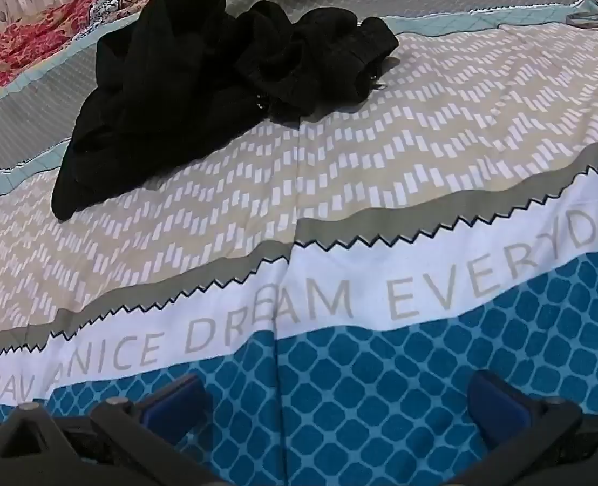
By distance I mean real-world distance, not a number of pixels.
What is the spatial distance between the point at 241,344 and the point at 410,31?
40.4 centimetres

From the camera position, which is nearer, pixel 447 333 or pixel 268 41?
pixel 447 333

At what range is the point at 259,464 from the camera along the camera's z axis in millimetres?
128

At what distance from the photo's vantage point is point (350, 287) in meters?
0.176

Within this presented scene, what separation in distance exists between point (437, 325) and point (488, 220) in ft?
0.202

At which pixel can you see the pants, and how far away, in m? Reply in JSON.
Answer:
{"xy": [215, 75], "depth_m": 0.326}

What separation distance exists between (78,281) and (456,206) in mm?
245

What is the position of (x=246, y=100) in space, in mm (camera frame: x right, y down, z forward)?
(-47, -124, 336)

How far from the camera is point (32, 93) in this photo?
645 mm

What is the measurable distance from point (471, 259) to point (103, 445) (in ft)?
0.509

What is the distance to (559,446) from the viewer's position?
62 mm

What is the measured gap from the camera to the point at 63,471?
0.054 m

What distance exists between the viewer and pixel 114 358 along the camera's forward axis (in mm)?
188

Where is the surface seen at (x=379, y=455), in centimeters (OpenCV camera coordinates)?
(2.6, 7.1, 12.1)

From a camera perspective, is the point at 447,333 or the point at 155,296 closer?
the point at 447,333

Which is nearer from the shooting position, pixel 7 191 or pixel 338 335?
pixel 338 335

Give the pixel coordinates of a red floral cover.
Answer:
[20,43]

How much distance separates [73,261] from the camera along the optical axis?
0.274 metres

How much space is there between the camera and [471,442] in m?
0.113
